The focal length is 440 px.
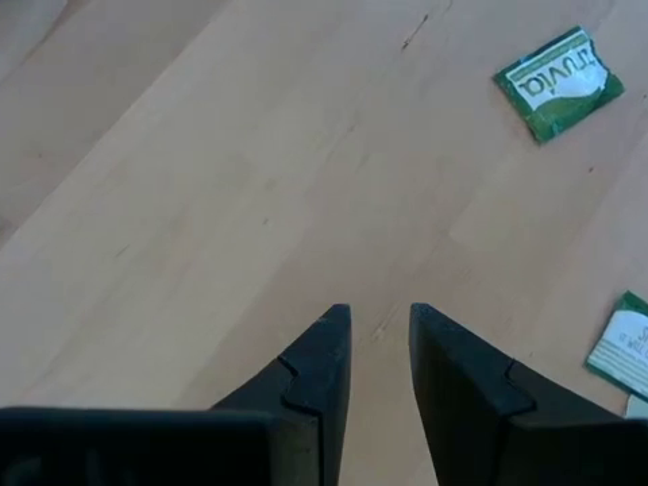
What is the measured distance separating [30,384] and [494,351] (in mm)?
175

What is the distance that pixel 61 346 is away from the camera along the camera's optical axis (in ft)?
0.562

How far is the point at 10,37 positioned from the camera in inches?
7.32

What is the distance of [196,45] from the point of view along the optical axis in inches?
7.55

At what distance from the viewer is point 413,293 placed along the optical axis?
0.185 meters

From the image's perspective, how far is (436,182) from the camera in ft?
0.630

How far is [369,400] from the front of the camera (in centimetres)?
17.7

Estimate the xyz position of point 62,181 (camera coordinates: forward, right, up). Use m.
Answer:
(0.180, -0.108, 0.025)

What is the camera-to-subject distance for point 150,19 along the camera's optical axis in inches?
7.55

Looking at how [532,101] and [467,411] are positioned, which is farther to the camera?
[532,101]

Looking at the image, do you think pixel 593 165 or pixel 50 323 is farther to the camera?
pixel 593 165

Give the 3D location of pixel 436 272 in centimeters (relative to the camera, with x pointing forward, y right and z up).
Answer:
(18.7, 4.8, -1.2)

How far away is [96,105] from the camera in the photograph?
0.607 ft

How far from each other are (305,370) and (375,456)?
126 mm

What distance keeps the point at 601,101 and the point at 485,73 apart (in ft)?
0.185

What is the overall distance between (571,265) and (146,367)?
18.5 cm

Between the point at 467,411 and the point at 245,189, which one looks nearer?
the point at 467,411

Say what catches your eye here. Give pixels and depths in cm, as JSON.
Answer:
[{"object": "green packet", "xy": [558, 85], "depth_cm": 20.1}]
